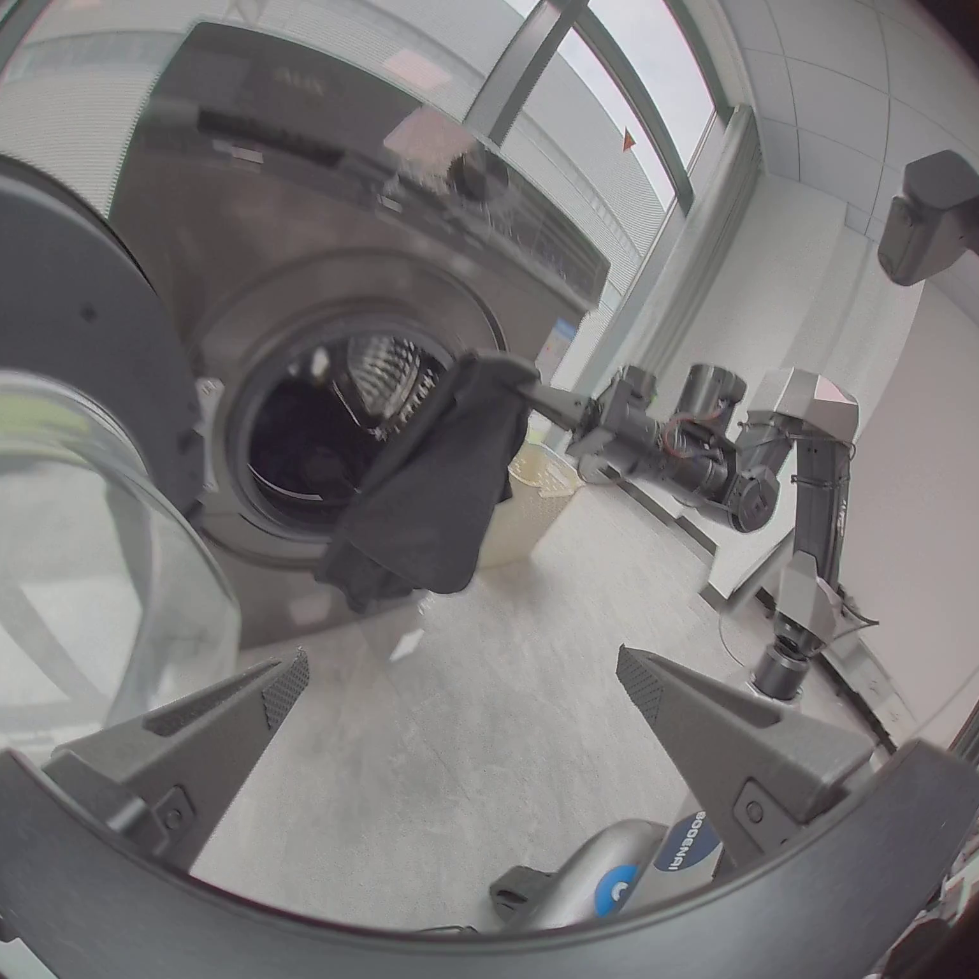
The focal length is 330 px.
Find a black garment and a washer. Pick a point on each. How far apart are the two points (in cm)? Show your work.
Black garment: at (415, 525), depth ≈ 29.7 cm
Washer: at (326, 239), depth ≈ 23.1 cm
Offset across the image ≈ 25.7 cm
Depth offset = 29.7 − 23.1 = 6.6 cm
Total distance = √(offset across the image² + depth offset²) = √(25.7² + 6.6²) = 26.5 cm
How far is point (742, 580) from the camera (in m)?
1.357
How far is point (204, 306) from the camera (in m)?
0.210
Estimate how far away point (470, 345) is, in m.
0.404
